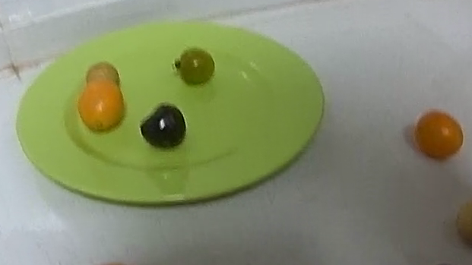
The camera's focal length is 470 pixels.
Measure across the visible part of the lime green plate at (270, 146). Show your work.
Actual size ≈ 21.6 cm
Opposite edges: (13, 121), (324, 106)
Apparent size = √((324 − 13)² + (121 − 106)²) = 311 px
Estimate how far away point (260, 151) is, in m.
0.283
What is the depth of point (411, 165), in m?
0.281
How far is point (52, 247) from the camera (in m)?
0.258
